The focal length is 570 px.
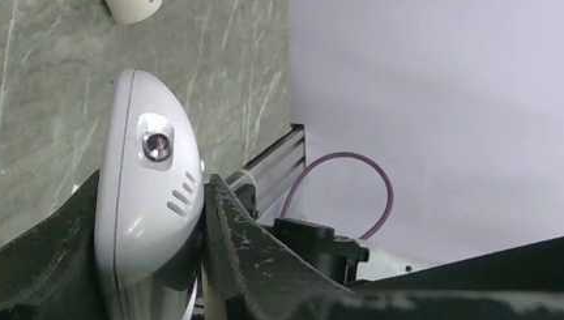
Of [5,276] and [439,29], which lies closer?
[5,276]

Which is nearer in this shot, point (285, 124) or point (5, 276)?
point (5, 276)

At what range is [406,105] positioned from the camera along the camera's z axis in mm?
741

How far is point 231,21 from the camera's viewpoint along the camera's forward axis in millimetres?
580

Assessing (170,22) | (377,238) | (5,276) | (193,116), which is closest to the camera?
(5,276)

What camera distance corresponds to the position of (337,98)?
0.773 m

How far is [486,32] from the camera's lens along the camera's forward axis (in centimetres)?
68.0

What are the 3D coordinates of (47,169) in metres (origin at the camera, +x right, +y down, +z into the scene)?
(-0.153, 0.007, 0.352)

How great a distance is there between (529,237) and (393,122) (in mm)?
206

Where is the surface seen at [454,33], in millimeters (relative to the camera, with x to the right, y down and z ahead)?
(199, -149, 692)

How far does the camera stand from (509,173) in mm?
722

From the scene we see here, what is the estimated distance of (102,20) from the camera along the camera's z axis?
38.5cm

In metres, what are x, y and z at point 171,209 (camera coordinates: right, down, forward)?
(-0.021, 0.009, 0.105)

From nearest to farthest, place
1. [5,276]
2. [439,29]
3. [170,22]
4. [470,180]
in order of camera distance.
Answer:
1. [5,276]
2. [170,22]
3. [439,29]
4. [470,180]

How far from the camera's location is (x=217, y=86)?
0.562 metres

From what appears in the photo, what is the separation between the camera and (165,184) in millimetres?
105

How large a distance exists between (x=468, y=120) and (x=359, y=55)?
15.1 cm

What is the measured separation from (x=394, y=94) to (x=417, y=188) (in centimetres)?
12.6

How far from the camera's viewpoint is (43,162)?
0.348 m

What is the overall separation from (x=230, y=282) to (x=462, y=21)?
0.666 metres

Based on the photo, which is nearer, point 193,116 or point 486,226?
point 193,116

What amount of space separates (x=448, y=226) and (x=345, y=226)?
13.4 cm
